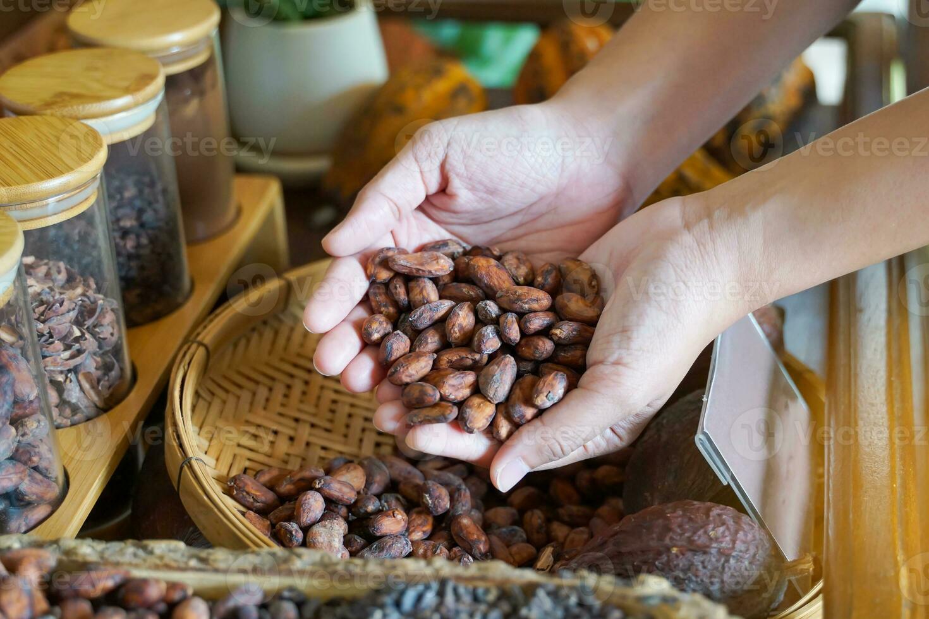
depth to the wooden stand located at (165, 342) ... 716 mm
